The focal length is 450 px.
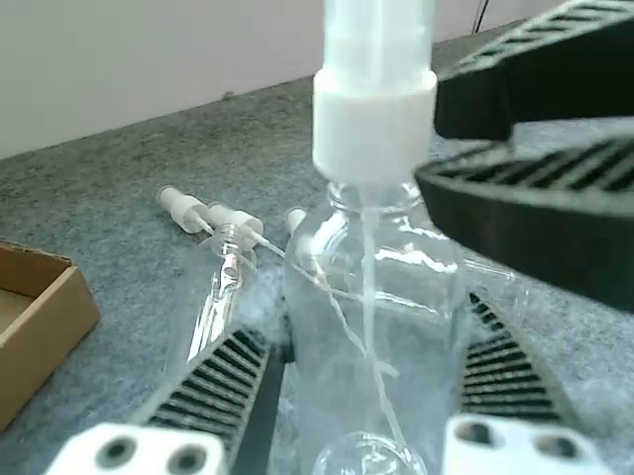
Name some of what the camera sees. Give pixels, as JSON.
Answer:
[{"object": "upright clear bottle", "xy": [371, 287]}]

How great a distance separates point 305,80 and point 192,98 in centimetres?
13.0

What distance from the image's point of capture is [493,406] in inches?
3.26

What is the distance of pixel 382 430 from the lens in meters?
0.112

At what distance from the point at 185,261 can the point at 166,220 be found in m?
0.049

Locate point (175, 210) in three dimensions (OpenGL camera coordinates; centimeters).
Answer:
(-9.7, 1.8, -30.9)

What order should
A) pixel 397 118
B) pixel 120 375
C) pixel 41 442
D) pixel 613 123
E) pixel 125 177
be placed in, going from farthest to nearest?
pixel 613 123, pixel 125 177, pixel 120 375, pixel 41 442, pixel 397 118

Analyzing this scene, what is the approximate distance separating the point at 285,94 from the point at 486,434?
0.457 meters

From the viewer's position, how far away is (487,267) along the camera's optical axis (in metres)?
0.283

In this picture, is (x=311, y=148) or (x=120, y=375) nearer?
(x=120, y=375)

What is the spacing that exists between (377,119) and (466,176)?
0.019 m

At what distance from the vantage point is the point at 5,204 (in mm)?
347

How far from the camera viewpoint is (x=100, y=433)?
7.6cm

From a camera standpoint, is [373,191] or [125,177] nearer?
[373,191]

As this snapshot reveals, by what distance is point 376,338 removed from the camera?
0.099 meters

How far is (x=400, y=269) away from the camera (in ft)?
0.305

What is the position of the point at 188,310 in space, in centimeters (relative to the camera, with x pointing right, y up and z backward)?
(-7.5, -4.3, -26.4)

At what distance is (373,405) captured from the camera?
4.25 inches
